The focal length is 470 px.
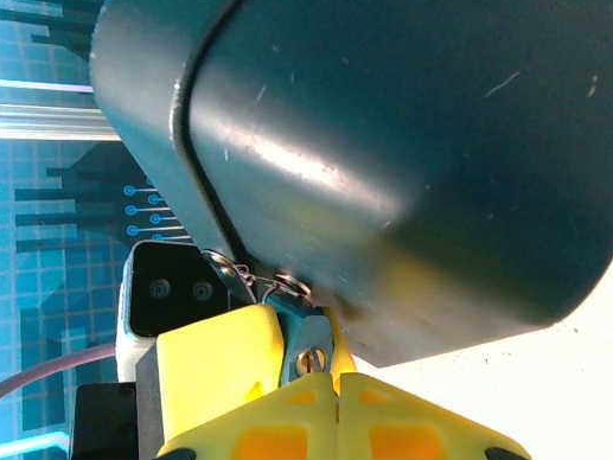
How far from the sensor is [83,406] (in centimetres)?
15.7

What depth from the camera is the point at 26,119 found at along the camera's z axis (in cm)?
78.4

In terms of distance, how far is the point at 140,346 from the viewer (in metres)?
0.183

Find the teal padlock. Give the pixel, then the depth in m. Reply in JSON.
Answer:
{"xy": [306, 333], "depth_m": 0.112}

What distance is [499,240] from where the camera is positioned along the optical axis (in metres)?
0.063

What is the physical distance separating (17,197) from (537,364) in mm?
807

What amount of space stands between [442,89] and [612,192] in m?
0.027

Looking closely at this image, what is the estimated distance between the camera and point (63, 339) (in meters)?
0.734

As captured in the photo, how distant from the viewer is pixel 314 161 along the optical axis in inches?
2.60

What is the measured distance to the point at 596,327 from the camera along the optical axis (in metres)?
0.185

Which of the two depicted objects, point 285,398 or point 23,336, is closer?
point 285,398

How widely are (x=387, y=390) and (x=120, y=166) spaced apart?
2.773ft

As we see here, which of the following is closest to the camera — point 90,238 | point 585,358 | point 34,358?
point 585,358

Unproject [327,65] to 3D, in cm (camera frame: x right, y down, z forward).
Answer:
(0.3, -2.3, 6.3)

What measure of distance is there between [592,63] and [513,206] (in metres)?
0.024

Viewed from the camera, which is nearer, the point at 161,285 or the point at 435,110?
the point at 435,110

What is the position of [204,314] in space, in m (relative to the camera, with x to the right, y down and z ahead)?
(-0.043, 0.036, 0.200)

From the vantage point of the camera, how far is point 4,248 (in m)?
0.741
